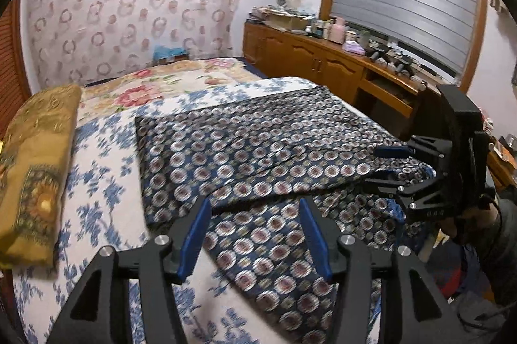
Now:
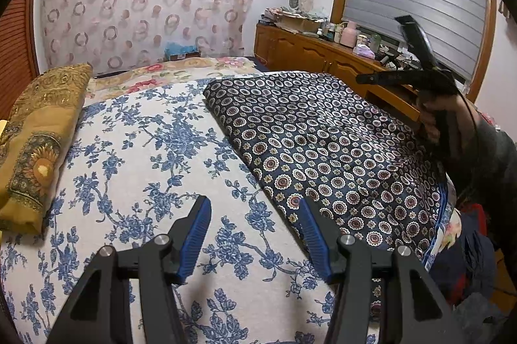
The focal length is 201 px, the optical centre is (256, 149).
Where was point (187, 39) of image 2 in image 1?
[175, 41]
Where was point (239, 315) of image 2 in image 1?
[250, 328]
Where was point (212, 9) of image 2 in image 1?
[199, 10]
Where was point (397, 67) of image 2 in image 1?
[387, 63]
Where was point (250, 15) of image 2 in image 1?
[238, 14]
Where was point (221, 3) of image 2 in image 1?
[208, 4]
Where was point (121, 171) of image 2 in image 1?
[123, 200]
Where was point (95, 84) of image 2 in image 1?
[85, 93]
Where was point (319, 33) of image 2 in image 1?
[308, 30]
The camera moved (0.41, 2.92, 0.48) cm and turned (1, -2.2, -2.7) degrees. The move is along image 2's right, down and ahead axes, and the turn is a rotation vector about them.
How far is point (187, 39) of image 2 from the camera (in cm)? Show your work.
Same point in image 1: (175, 41)
Lens distortion: too large to triangulate
Estimated depth: about 172.7 cm
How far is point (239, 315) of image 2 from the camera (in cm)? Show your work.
Same point in image 1: (250, 328)
Lens distortion: too large to triangulate
Estimated depth: about 10.2 cm
